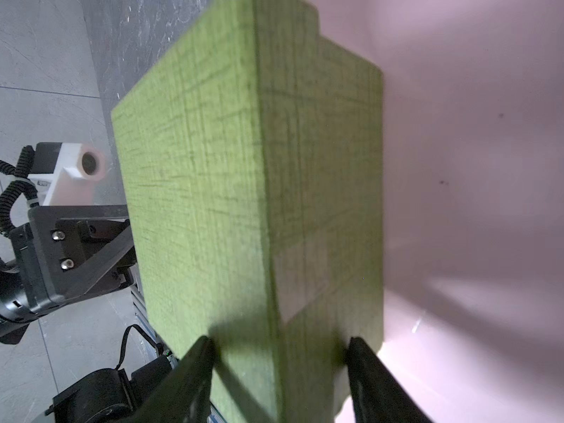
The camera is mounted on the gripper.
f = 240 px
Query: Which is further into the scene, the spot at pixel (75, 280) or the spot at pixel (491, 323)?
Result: The spot at pixel (75, 280)
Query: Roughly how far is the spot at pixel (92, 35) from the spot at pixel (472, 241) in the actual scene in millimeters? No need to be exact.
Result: 641 mm
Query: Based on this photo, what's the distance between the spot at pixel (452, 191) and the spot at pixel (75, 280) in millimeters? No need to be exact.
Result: 231 mm
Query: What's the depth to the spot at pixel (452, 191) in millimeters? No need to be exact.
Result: 90 mm
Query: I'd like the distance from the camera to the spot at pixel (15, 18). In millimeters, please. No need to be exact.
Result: 465 mm
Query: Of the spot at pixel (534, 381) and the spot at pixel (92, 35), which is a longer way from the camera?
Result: The spot at pixel (92, 35)
